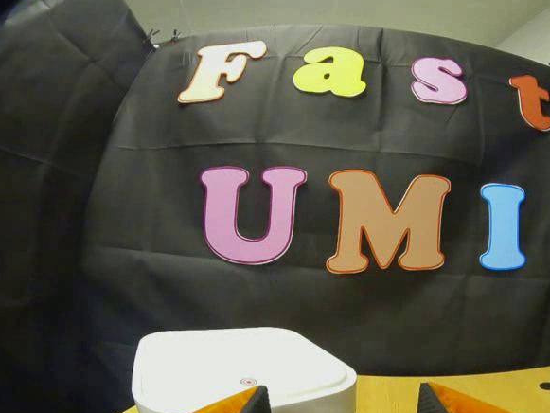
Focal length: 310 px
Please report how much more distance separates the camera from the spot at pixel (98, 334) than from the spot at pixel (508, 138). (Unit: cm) 14.0 cm
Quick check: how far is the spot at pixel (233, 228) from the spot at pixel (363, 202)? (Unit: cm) 35.6 cm
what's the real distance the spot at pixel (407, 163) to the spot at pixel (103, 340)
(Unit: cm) 114.7 cm
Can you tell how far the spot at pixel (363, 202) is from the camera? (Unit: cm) 74.3 cm
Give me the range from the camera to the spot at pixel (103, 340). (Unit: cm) 80.8 cm
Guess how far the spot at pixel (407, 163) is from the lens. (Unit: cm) 74.1 cm
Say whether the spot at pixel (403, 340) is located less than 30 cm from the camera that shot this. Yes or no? No
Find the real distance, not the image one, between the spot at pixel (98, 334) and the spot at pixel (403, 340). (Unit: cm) 97.9 cm
